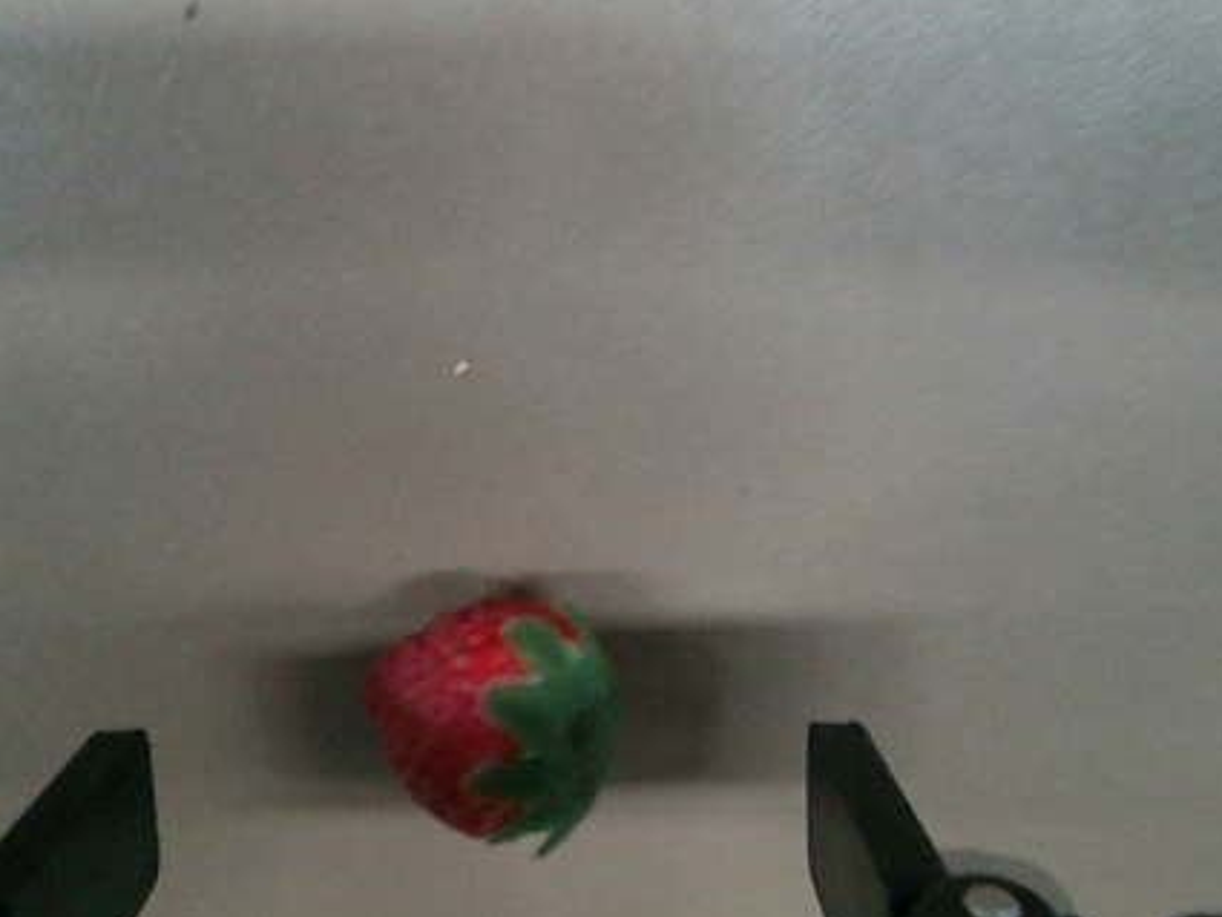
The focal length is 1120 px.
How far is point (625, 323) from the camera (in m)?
0.151
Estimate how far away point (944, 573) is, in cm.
16.0
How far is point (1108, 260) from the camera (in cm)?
14.9
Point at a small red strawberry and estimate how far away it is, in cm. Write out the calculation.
Position in the image: (495, 702)
Edges: (440, 616), (571, 829)
Span in the image = sqrt((571 - 440)**2 + (829 - 616)**2) = 250 px
True span ~ 3.3 cm
Depth = focal length * true span / span in the image = 1120 * 3.3 / 250 = 14.8 cm
